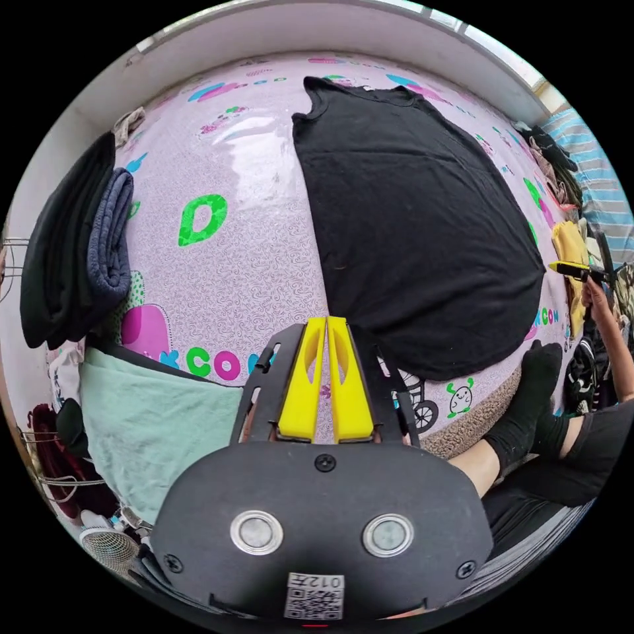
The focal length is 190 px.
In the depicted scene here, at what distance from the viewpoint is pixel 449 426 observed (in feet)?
0.717

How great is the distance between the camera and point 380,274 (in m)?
0.239

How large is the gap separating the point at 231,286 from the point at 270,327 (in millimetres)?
81

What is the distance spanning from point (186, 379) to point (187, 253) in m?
0.195

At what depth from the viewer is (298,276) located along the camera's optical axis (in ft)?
0.799

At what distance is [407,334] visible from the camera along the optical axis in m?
0.238

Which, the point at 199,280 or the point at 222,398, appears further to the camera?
the point at 199,280

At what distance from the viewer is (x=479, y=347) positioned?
24.1cm

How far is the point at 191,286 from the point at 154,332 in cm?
11.2

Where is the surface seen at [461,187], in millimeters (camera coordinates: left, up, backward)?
(-289, 270, -248)

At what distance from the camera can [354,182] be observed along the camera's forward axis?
0.802ft

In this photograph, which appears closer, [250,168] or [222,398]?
[222,398]

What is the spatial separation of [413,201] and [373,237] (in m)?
0.110

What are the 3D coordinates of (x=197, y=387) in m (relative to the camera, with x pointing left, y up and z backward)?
(0.133, -0.072, -0.171)

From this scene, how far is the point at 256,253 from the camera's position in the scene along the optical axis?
0.794ft

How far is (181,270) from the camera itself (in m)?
0.244

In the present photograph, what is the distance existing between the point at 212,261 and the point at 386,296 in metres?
0.253

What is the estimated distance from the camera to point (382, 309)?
0.763ft

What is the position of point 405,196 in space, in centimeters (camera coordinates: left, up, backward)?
(-14.2, 20.5, -24.6)

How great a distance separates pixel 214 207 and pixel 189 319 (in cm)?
18.7

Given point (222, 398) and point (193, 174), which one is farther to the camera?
point (193, 174)
